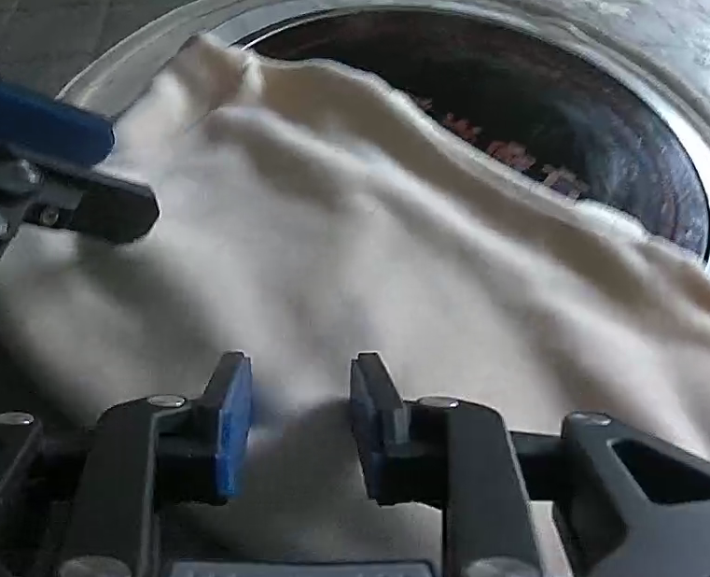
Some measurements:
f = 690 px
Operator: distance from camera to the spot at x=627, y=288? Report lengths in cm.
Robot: The depth is 18.5 cm.
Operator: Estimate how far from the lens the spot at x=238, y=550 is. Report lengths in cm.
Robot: About 14.0 cm.
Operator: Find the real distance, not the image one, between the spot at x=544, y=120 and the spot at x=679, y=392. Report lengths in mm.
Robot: About 179 mm, straight-line.
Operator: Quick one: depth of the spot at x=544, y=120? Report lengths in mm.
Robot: Around 307 mm.
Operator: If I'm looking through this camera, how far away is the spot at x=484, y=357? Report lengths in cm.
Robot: Close to 16.9 cm.
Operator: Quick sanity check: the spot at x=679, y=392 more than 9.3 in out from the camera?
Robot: No.
